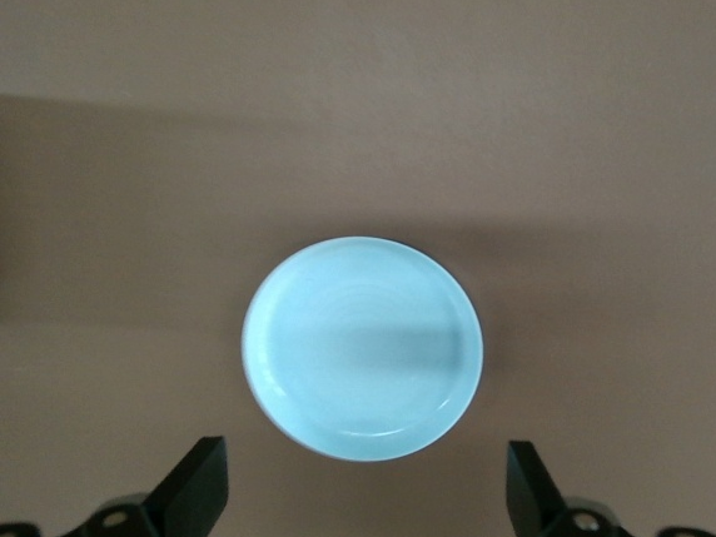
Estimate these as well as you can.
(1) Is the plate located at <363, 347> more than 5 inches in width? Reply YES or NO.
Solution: YES
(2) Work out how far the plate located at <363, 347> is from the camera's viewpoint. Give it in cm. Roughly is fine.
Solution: approximately 39 centimeters
